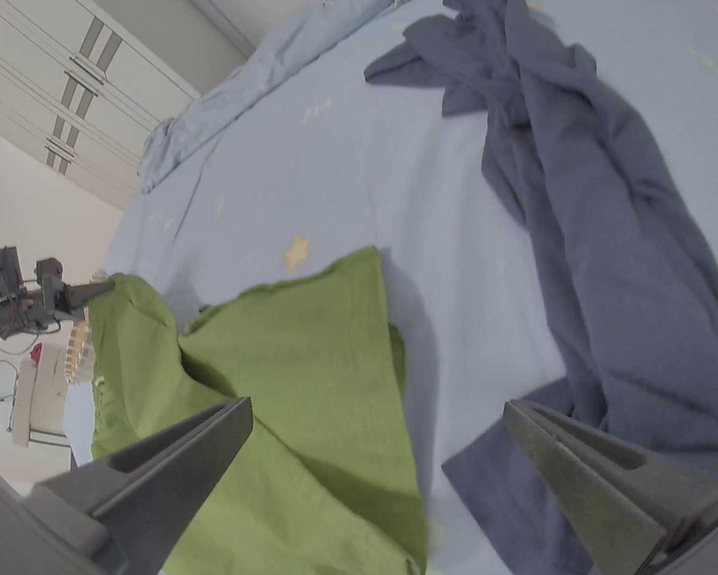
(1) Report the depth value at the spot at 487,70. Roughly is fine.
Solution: 0.18 meters
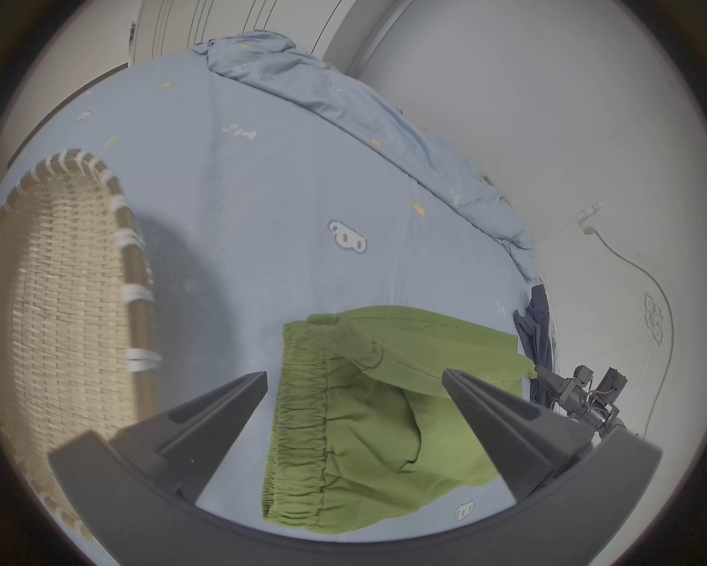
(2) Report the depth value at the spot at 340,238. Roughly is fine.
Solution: 0.21 meters
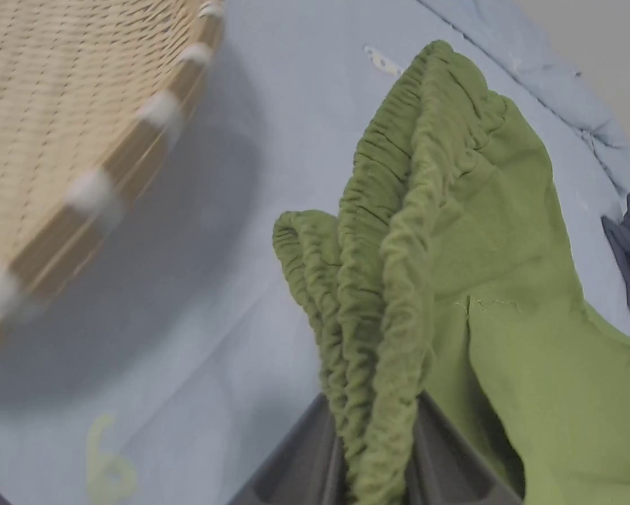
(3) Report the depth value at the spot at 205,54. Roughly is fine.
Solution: 0.08 meters
